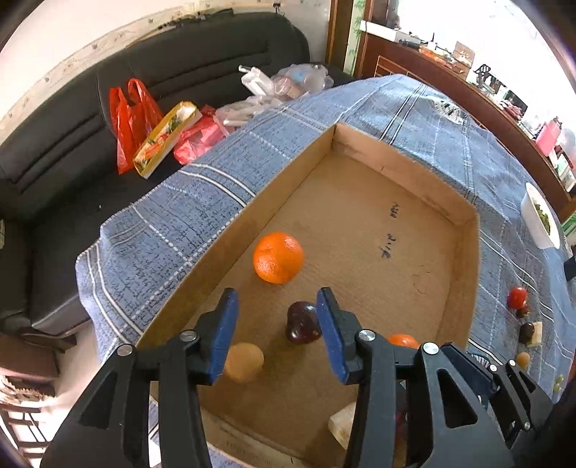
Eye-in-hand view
[request] If the photo were cut along a vertical line running between the red tomato at (x=403, y=340) and the tan round fruit at (x=244, y=361), which piece would hold the tan round fruit at (x=244, y=361), the right or left one?
[reply] left
[request] Sweeping across the picture rightward, which of the red tomato at (x=403, y=340) or the tan round fruit at (x=244, y=361) gets touched last?
[reply] the red tomato
